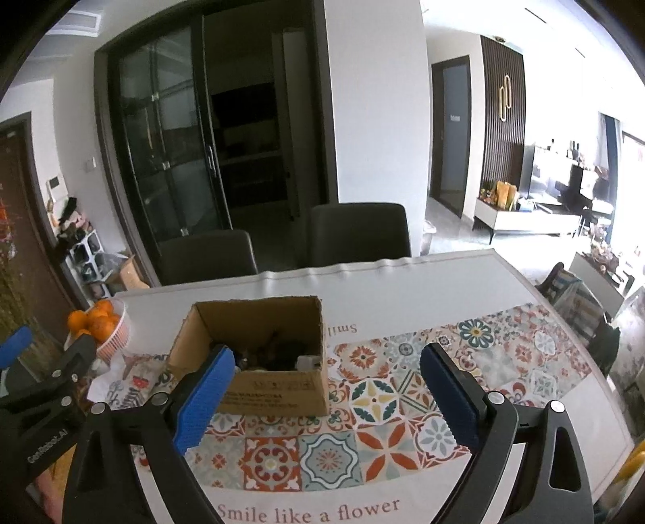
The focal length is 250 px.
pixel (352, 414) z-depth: 376 mm
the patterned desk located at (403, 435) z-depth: 331 mm
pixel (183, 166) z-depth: 1300 mm
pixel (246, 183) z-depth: 3061 mm
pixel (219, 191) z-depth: 1428 mm
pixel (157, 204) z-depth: 1415 mm
